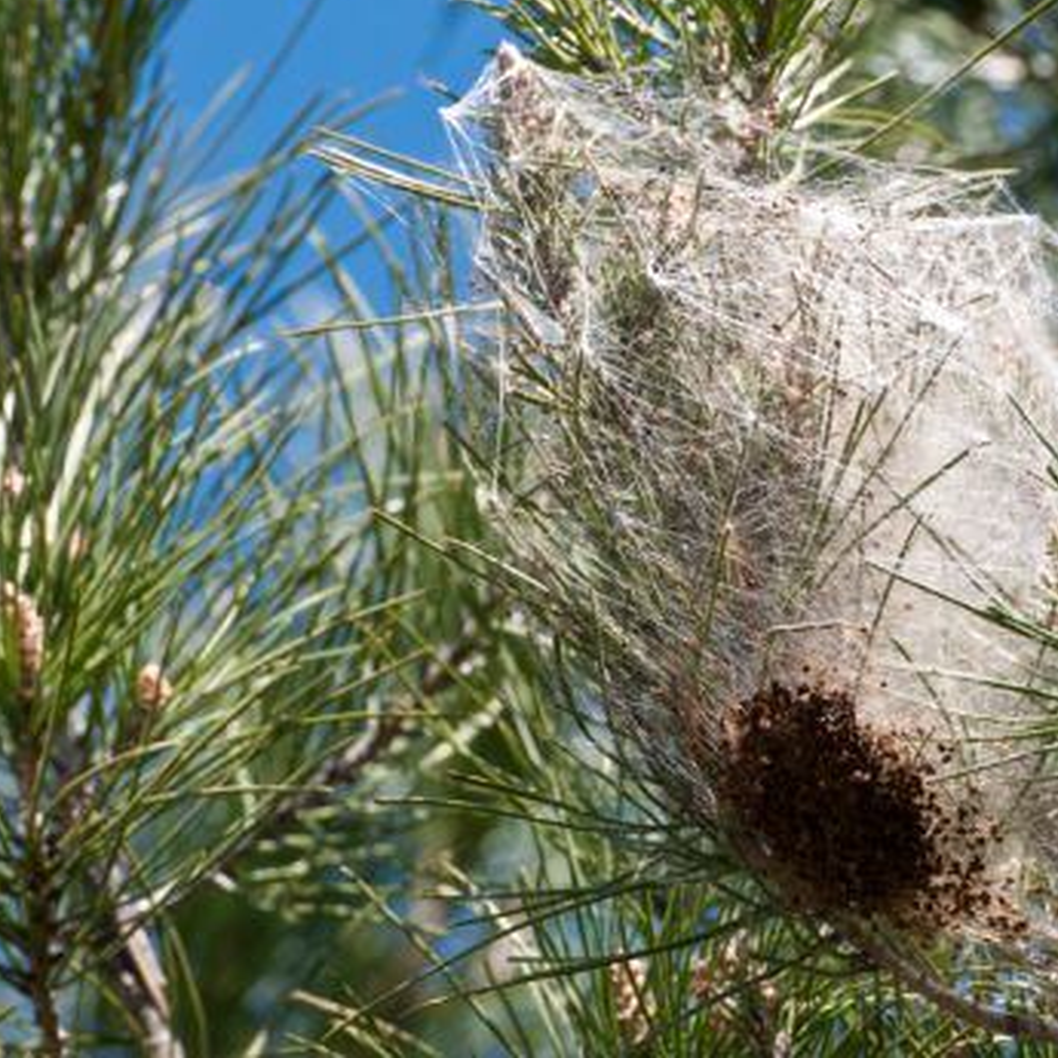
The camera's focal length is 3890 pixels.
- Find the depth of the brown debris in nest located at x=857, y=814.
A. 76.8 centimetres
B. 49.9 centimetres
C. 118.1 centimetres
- A
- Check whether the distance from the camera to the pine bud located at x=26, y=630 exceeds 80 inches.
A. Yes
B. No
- B
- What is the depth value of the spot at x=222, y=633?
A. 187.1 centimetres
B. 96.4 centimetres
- B
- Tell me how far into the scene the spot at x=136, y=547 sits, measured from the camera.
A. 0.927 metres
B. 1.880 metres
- A
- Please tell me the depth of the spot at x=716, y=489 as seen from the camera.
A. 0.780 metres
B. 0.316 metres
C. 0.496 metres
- A
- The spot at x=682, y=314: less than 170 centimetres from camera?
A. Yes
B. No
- A
